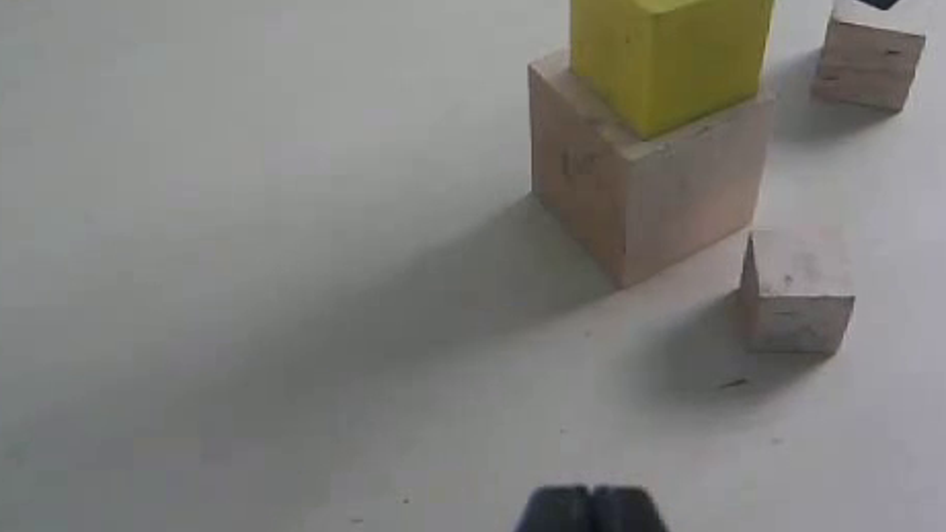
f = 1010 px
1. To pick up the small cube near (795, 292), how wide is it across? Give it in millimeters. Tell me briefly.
The small cube near (795, 292) measures 50 millimeters across.
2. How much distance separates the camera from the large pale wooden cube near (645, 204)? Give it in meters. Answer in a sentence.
In camera coordinates, the large pale wooden cube near (645, 204) has a depth of 0.435 meters.
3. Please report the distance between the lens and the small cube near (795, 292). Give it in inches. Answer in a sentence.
Looking through the camera, the small cube near (795, 292) is about 16.5 inches away.
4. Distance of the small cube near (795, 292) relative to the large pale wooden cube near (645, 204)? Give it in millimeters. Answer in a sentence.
As the crow flies, the large pale wooden cube near (645, 204) to the small cube near (795, 292) is 74 millimeters.
